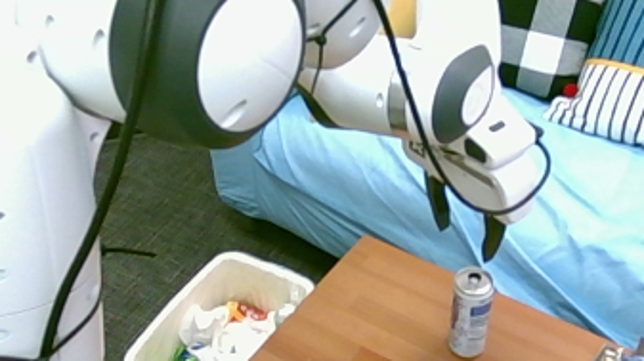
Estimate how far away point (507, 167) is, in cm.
79.7
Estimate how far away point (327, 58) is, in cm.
51.8
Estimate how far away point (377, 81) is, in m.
0.705
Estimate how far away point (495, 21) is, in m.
0.740
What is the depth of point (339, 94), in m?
0.727
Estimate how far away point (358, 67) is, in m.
0.714
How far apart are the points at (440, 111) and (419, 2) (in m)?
0.126
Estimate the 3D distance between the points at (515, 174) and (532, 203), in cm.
4.9
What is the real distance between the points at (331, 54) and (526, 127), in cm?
34.7
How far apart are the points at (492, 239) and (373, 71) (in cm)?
28.7
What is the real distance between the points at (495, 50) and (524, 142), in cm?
9.8
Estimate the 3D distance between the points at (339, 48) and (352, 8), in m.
0.033
